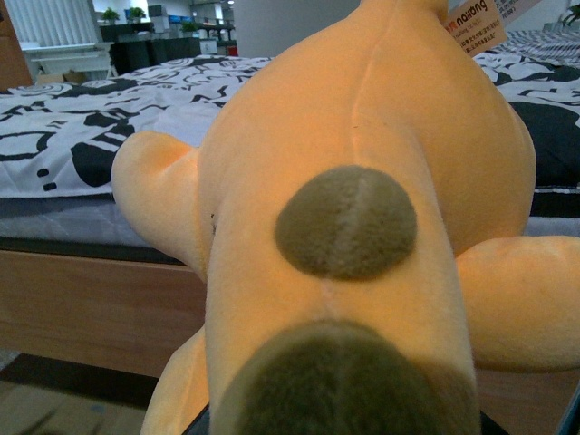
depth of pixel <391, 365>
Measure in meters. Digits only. 0.06
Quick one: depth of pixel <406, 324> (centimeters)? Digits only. 7
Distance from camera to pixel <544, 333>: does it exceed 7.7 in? Nope
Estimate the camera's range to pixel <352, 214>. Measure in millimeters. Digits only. 71
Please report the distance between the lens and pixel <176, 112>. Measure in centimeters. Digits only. 46
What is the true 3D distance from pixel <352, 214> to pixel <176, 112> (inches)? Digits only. 18
